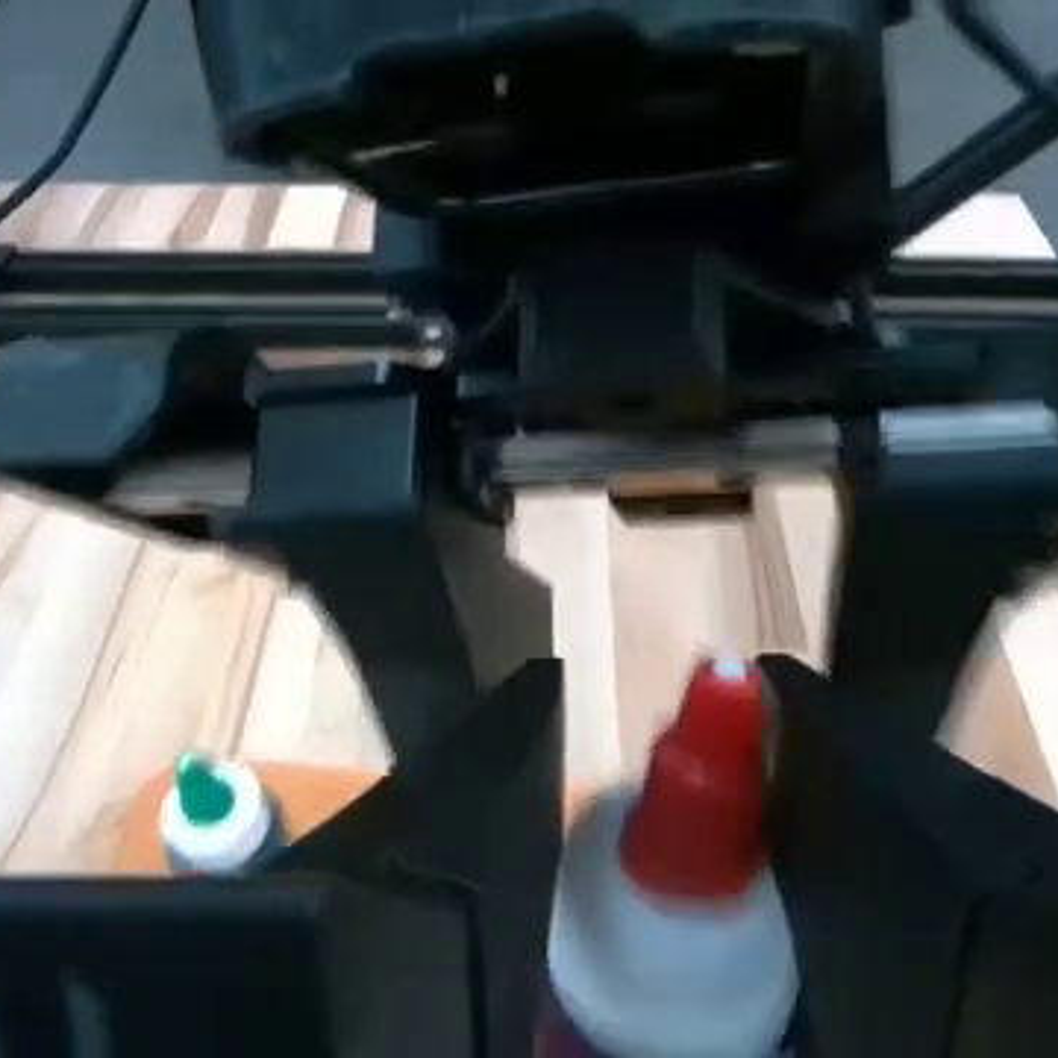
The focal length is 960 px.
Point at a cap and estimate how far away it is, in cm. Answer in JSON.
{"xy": [695, 853], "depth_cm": 9.1}
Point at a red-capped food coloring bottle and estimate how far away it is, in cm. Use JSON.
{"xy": [668, 938], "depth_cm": 9.3}
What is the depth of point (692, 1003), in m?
0.092
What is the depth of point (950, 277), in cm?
58.7
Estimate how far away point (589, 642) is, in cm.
42.9
